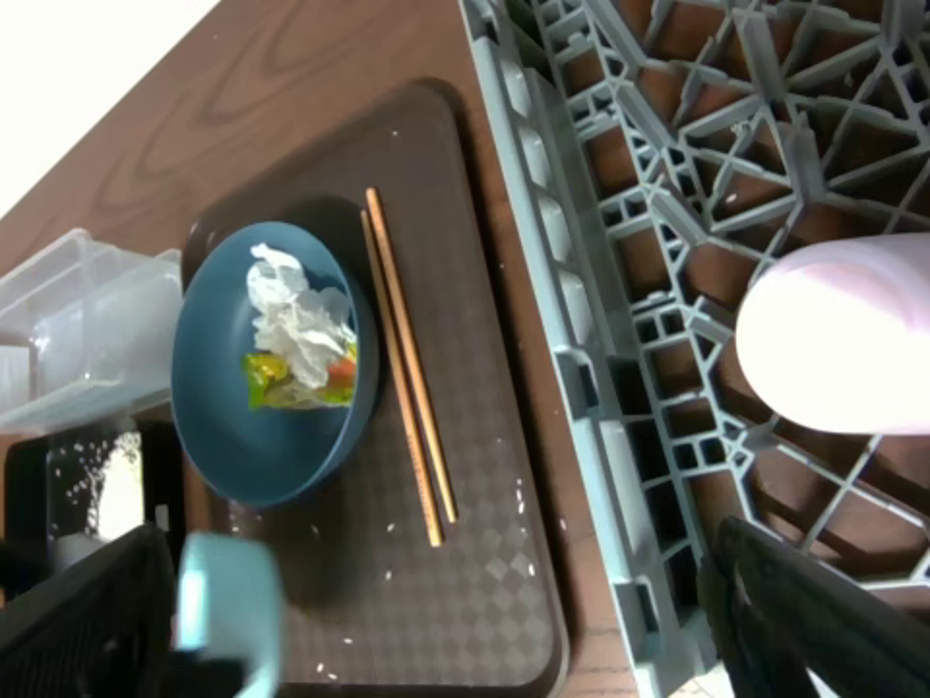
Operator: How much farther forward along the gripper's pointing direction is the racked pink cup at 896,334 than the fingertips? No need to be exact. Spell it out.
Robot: Eighty-four millimetres.
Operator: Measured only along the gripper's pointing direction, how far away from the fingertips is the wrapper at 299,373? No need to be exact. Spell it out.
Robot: Three hundred ten millimetres.
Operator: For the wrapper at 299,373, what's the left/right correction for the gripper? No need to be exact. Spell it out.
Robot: Ninety millimetres left.
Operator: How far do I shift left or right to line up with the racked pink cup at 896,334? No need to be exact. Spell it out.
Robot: One hundred twenty-six millimetres right.
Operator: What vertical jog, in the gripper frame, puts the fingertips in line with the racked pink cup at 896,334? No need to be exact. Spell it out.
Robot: Four millimetres up.
